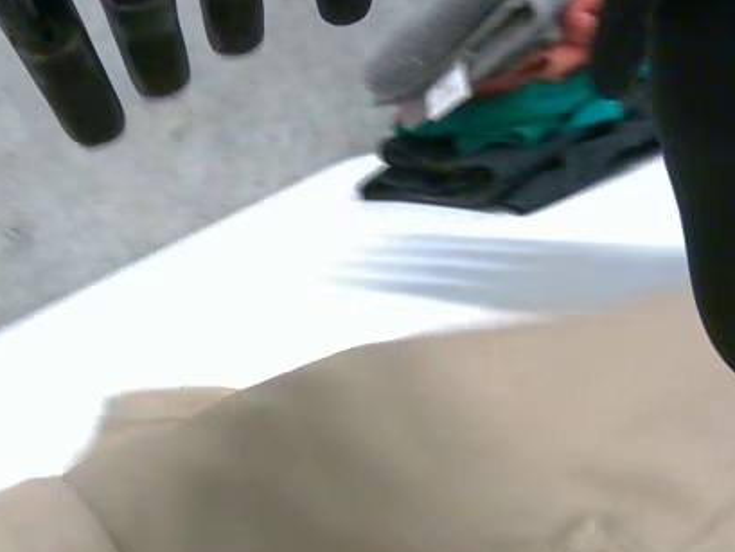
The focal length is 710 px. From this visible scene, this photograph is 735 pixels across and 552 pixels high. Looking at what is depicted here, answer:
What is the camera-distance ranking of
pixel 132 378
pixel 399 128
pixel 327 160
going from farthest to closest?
pixel 327 160 > pixel 399 128 > pixel 132 378

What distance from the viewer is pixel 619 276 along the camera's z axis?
0.376 metres

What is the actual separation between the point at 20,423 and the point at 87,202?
33.2cm

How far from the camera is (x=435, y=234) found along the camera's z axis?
0.525 metres

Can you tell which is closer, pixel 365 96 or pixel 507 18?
pixel 507 18

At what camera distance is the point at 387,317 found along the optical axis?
1.348 feet

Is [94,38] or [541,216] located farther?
[94,38]

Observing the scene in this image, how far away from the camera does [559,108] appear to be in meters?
0.523

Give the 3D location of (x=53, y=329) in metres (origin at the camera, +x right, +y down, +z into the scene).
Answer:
(-0.265, 0.046, 0.592)

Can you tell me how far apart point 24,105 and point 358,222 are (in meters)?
0.332

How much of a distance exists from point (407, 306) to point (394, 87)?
9.29 inches

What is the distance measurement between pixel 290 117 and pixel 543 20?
1.516ft

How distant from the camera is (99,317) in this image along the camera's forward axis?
1.913 feet

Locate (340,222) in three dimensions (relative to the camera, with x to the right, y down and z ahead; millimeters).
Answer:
(-24, -48, 636)

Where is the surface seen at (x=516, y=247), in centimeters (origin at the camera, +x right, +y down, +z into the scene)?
(9.6, -1.8, 45.7)

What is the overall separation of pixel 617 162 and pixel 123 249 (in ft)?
1.593

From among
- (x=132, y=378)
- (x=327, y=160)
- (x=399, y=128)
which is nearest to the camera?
(x=132, y=378)

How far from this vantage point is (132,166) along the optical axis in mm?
731

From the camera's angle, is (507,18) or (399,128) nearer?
(507,18)

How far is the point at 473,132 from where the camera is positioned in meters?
0.569

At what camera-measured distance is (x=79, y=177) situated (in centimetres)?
69.3

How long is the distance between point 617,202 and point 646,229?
6.1 centimetres

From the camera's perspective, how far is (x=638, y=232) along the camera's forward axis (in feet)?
1.384
